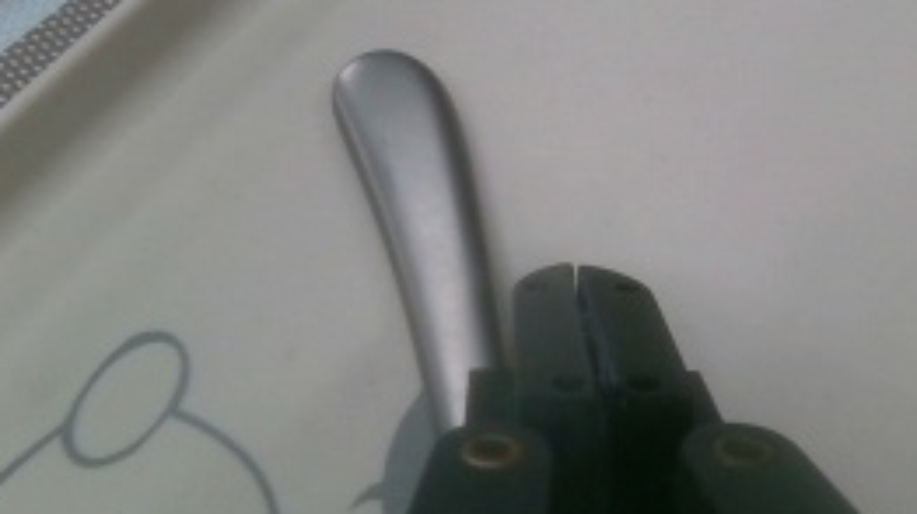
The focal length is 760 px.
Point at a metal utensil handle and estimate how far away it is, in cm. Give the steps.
Pixel: (414, 208)
Opposite edges: (388, 247), (478, 218)
Size in the image = sqrt((478 - 388)^2 + (247 - 218)^2) = 95 px
True size ≈ 1.5 cm
Depth = focal length * true size / size in the image = 760 * 1.5 / 95 = 12.0 cm
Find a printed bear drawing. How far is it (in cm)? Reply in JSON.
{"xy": [92, 477], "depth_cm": 11.0}
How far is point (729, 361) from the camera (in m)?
0.115
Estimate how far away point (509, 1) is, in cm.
13.3
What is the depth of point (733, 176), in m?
0.124
